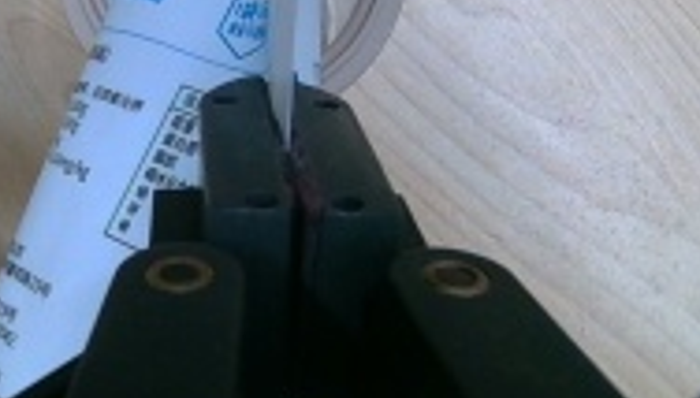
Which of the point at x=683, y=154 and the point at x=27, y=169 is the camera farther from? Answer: point at x=683, y=154
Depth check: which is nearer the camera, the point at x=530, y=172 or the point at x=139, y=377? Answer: point at x=139, y=377
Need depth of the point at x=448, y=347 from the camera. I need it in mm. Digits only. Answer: 69
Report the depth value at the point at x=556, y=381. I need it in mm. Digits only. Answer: 66
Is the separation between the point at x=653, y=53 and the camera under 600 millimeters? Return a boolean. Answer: True
